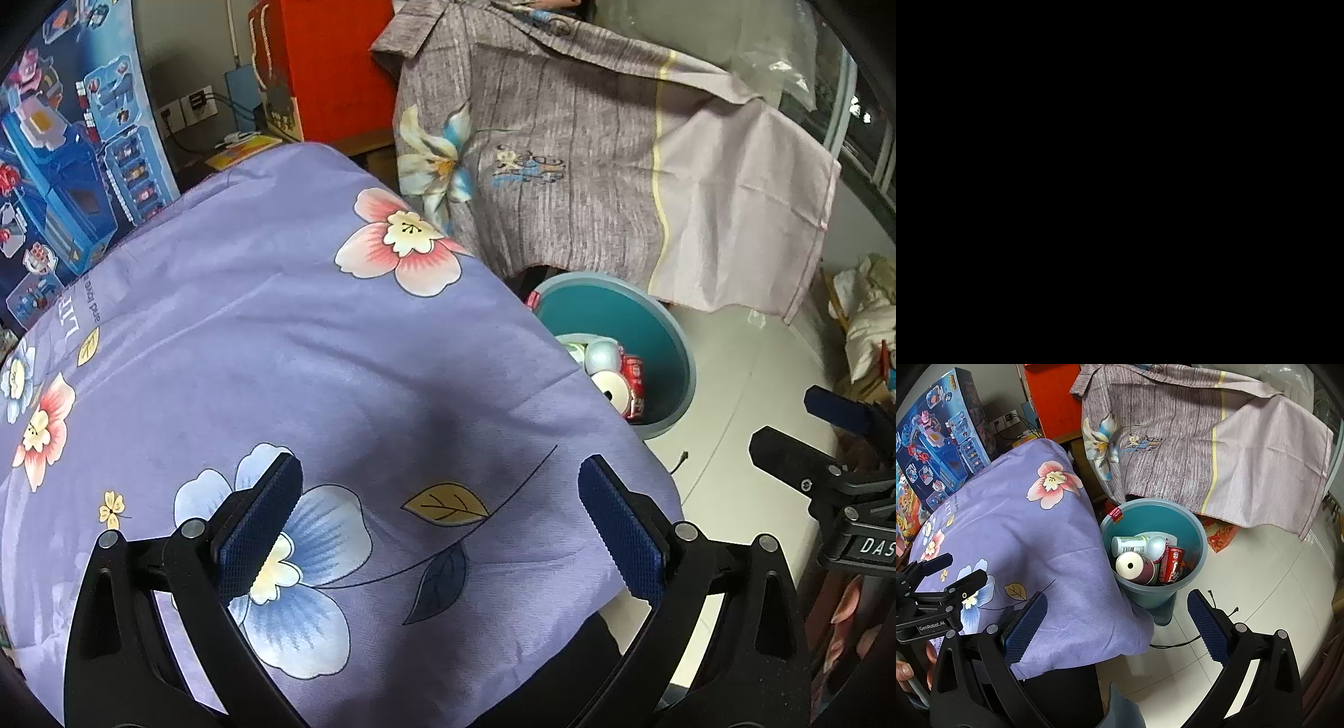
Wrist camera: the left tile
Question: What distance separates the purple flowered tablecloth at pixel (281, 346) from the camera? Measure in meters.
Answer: 0.270 meters.

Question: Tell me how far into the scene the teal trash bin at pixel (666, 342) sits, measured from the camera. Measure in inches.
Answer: 15.4 inches.

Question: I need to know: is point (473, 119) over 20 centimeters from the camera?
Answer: Yes.

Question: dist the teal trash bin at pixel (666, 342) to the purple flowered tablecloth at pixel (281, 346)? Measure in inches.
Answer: 17.9 inches.

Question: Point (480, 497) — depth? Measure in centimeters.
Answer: 20.7 centimeters.

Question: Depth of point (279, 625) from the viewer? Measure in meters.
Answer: 0.152 meters.

